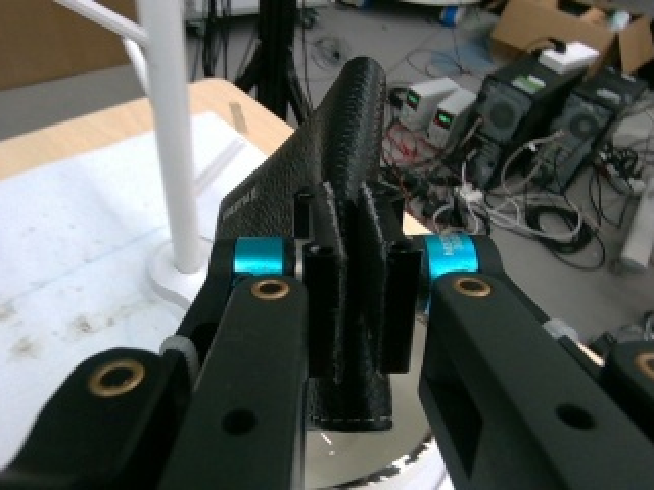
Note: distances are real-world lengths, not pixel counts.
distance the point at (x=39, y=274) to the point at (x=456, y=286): 13.7in
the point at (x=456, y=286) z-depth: 3.0in
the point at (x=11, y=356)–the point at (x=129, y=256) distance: 4.2in
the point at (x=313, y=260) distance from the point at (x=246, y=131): 17.8in
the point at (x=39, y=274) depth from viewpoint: 12.8in
